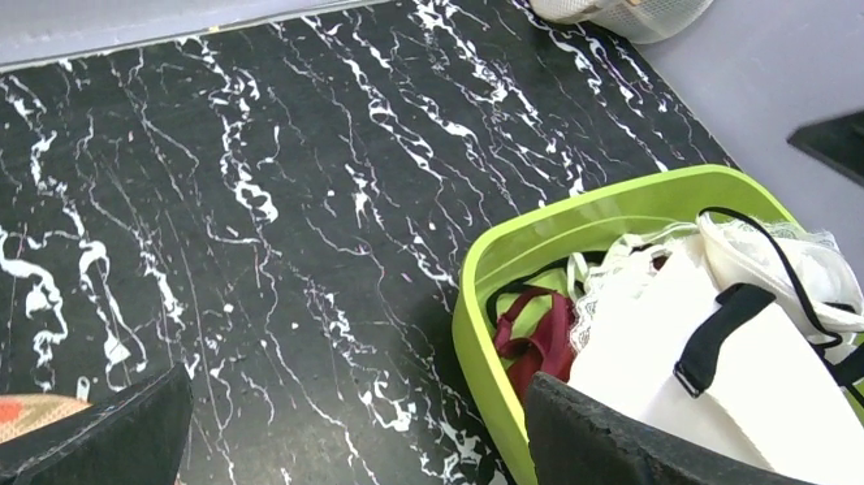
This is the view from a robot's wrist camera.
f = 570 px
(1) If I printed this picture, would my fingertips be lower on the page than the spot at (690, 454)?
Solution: No.
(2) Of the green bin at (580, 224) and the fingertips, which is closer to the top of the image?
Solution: The green bin at (580, 224).
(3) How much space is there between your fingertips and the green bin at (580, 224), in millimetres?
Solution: 364 mm.
